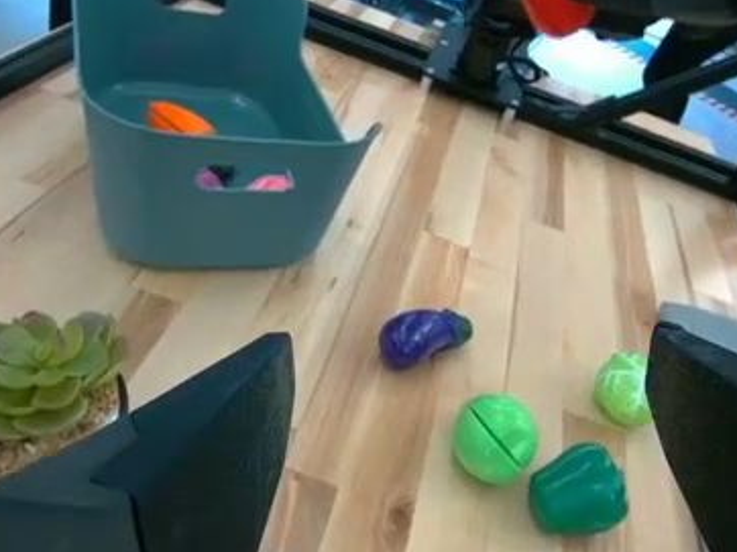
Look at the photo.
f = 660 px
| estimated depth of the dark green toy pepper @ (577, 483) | 370 mm |
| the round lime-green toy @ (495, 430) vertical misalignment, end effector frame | 172 mm down |
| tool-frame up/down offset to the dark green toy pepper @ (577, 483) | 198 mm down |
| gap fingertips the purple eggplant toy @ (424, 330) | 329 mm |
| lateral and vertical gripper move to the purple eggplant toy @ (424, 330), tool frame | 1 mm right; 148 mm down |
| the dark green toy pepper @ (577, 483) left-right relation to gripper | right |
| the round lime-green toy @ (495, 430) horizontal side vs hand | right |
